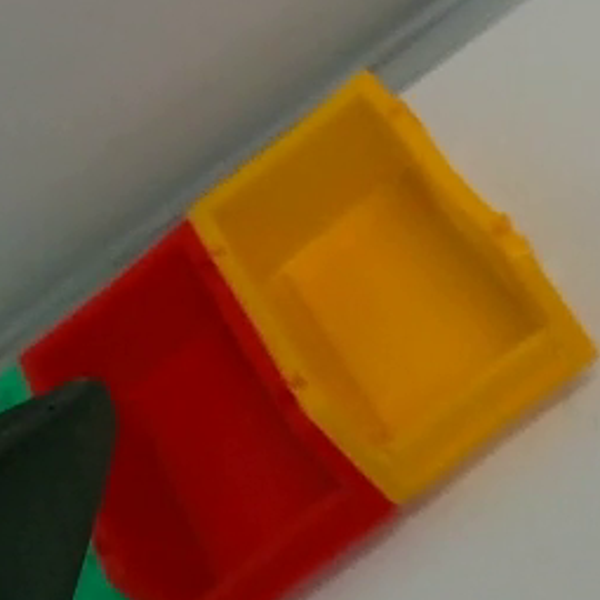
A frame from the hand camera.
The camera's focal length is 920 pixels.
Measured side to side, is the yellow bin seen at [415, 323] larger than 2 inches? True or false?
Answer: true
I want to know how far the yellow bin seen at [415, 323] is from the camera. Measure in inches. Digits only.
Answer: 18.8
how long the yellow bin seen at [415, 323] is, in inches? Digits only.
Answer: 6.8
